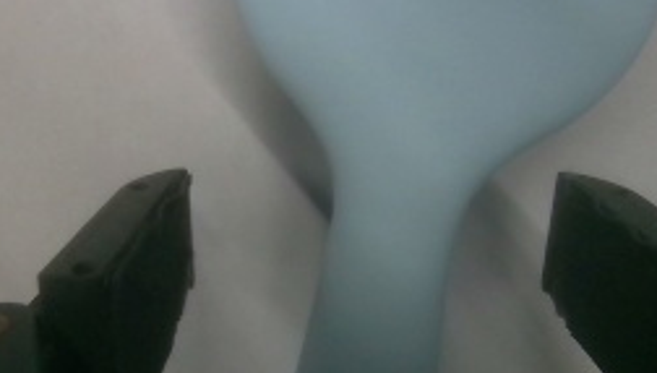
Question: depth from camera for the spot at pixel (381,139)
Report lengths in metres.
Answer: 0.088 metres

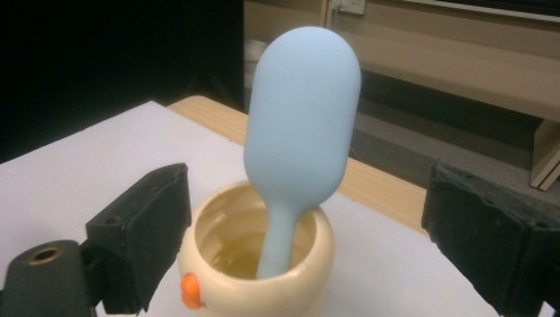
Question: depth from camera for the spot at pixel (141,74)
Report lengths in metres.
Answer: 1.297 metres

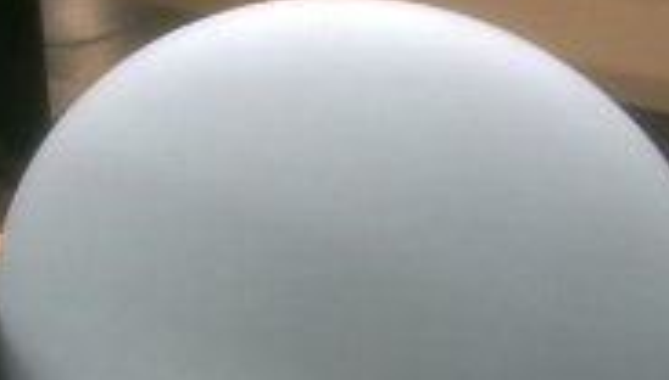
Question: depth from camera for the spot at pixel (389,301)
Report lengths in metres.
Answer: 0.072 metres

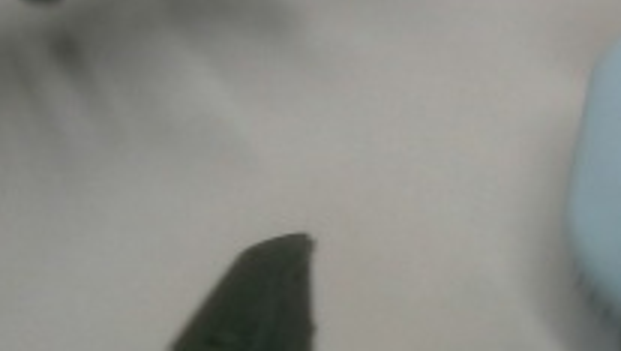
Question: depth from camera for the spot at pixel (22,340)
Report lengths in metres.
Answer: 0.231 metres

